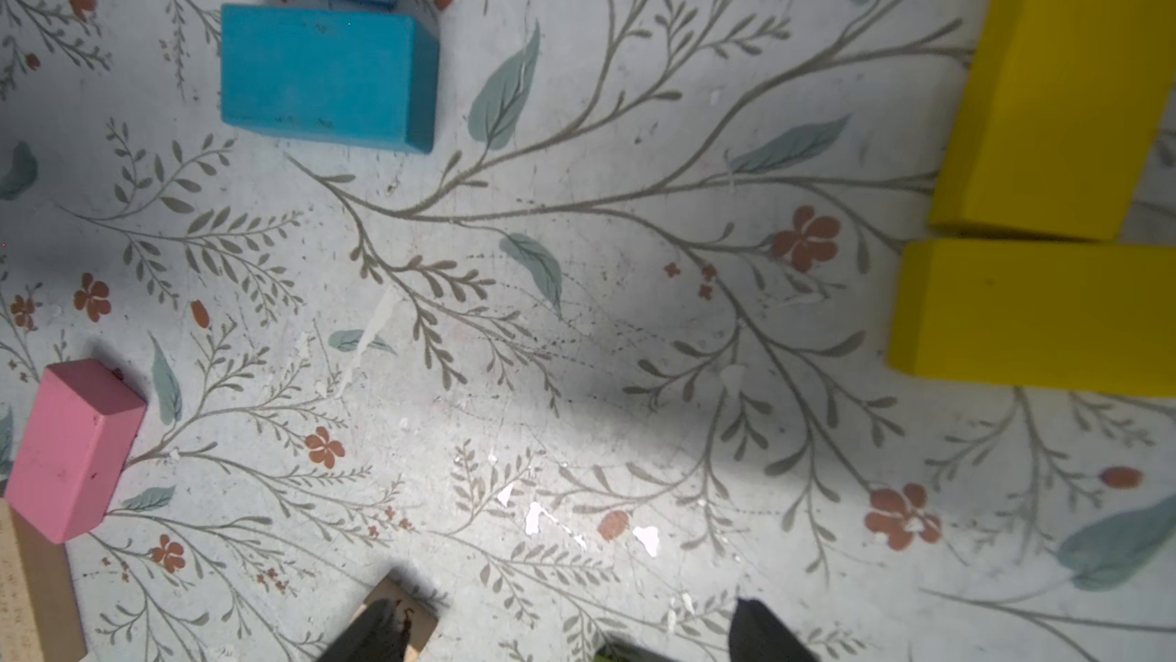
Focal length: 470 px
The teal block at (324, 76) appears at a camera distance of 0.128 m.
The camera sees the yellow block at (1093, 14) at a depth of 0.094 m.
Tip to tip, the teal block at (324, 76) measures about 0.062 m.
